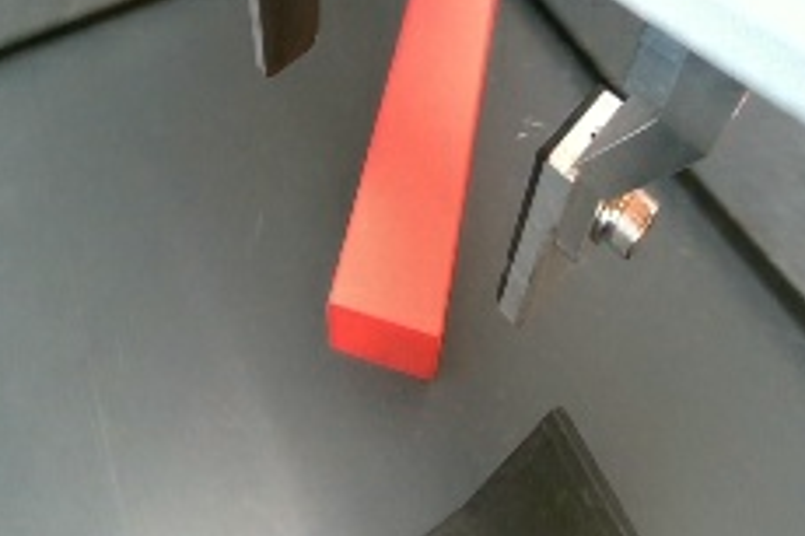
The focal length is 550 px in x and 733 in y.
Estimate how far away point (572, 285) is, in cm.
22.2
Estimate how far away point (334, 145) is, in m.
0.26
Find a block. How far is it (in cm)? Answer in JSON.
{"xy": [386, 303], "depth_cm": 18.8}
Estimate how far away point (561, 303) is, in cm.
21.9
